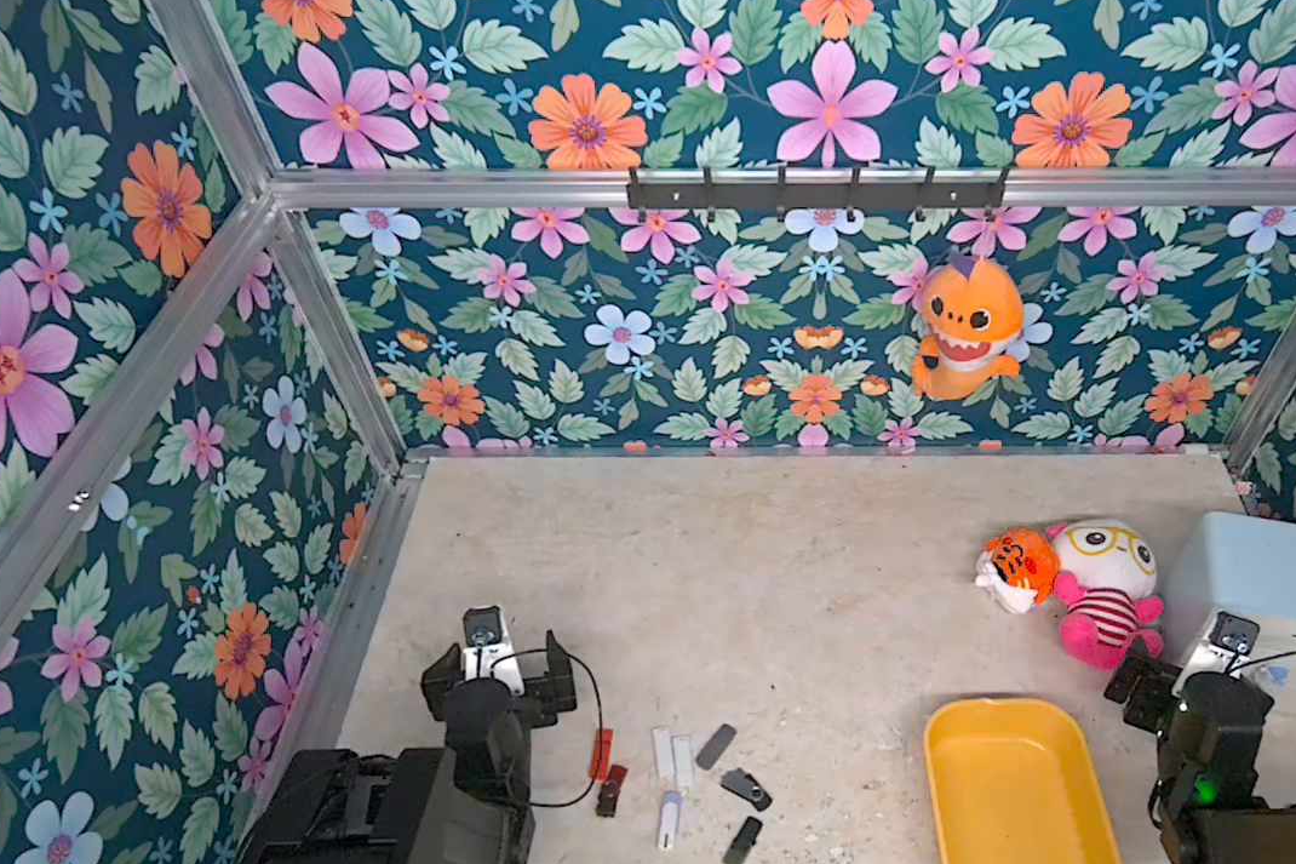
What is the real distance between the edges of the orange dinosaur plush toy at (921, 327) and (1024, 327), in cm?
11.4
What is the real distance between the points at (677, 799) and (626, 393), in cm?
54.7
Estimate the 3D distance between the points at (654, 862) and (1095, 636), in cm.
52.9
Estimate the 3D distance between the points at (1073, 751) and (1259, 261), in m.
0.621
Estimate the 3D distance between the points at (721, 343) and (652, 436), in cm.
18.7
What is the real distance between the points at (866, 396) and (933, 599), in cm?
29.9
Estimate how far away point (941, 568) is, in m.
1.108
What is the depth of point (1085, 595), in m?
1.009
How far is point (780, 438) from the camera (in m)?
1.255
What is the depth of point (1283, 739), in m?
0.955
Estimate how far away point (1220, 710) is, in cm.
71.2
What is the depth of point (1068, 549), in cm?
103.6
